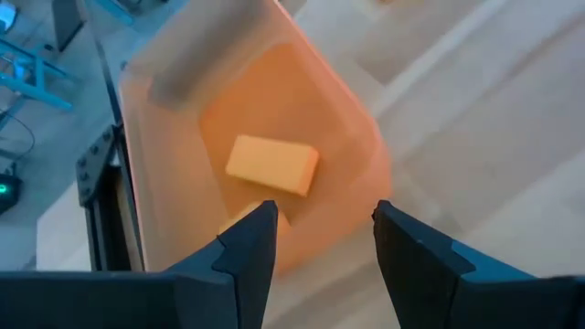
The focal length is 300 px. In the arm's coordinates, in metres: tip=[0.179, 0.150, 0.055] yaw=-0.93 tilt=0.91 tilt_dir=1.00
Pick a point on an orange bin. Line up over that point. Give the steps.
Orange bin: at (273, 119)
Going straight down, the gripper lands at: (363, 253)
Offset right in the image ≈ -0.057 m
Offset up in the image ≈ 0.106 m
Image right, in the arm's axes = (cos(yaw), sin(yaw)) = (cos(-0.93), sin(-0.93)) = (0.598, -0.802)
Image up, in the arm's axes = (-sin(yaw), cos(yaw)) = (0.802, 0.598)
Move = offset right × image right + offset up × image up = -0.057 × (0.598, -0.802) + 0.106 × (0.802, 0.598) = (0.051, 0.109) m
Goal = tip + move = (0.179, 0.150) + (0.051, 0.109) = (0.230, 0.259) m
Length of the move = √(0.051² + 0.109²) = 0.120 m
Lined up before moving (within 0.02 m)? 0.120 ≥ 0.02, so no
